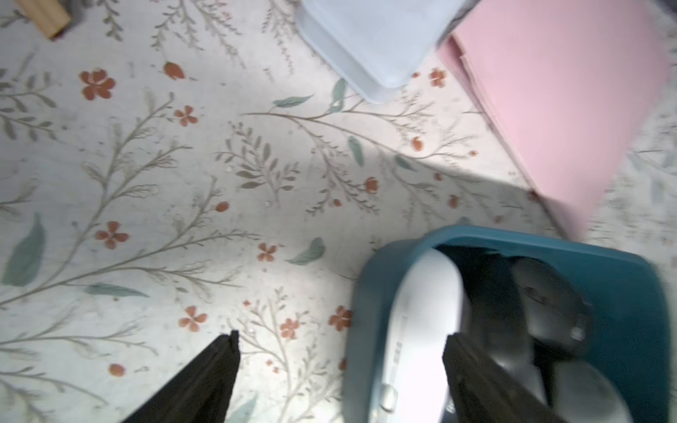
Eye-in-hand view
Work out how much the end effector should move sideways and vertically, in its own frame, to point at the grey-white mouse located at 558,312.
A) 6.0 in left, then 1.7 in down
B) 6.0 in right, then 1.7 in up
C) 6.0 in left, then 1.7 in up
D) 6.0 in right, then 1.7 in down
D

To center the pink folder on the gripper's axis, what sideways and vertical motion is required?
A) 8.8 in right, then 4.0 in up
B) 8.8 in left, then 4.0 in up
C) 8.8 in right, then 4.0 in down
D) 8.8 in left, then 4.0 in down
A

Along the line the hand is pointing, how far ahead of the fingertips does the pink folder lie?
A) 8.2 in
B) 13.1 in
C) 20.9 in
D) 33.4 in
A

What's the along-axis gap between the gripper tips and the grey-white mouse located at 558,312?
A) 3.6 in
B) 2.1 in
B

